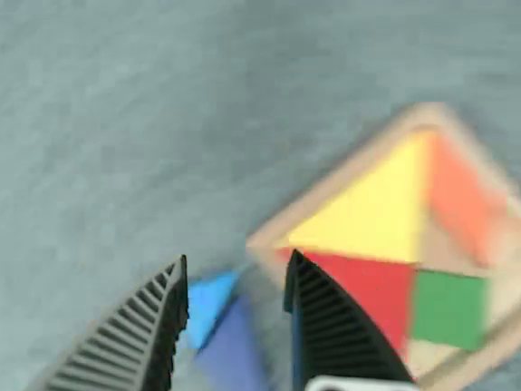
The width of the green square is 3.4 cm.
The straight-line distance between the red triangle at pixel (379, 285) and the blue triangle at pixel (229, 358) is 8.2 cm.
Measured from the camera, the red triangle at pixel (379, 285) is 20.0 cm away.
